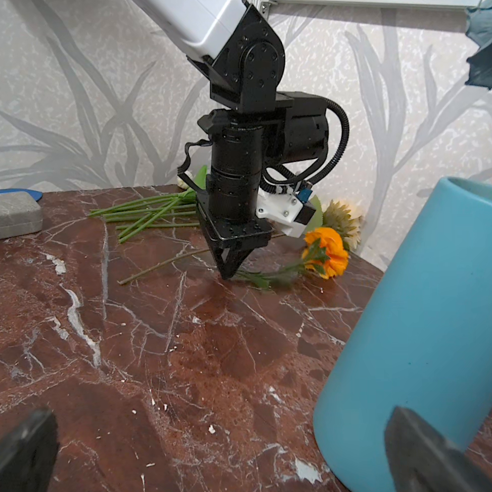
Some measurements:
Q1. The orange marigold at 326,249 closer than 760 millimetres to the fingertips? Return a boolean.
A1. true

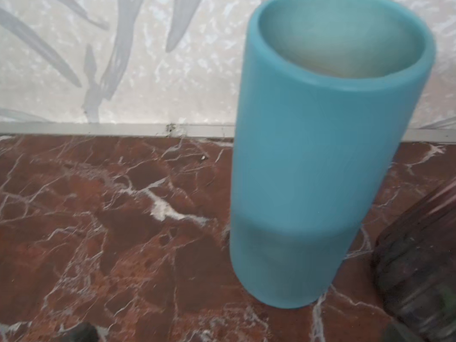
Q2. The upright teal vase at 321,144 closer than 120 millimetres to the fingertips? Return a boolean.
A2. true

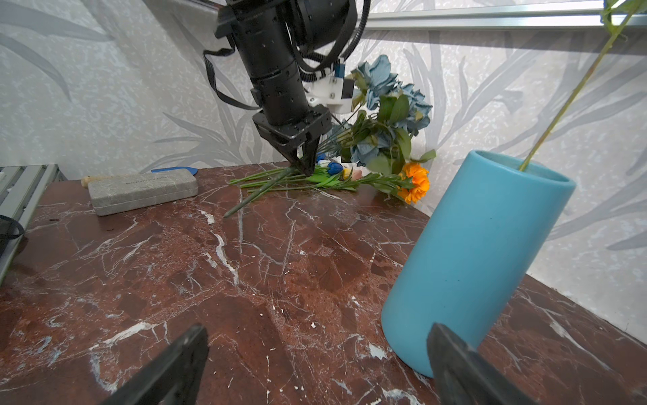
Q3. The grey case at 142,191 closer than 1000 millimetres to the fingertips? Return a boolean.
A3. true

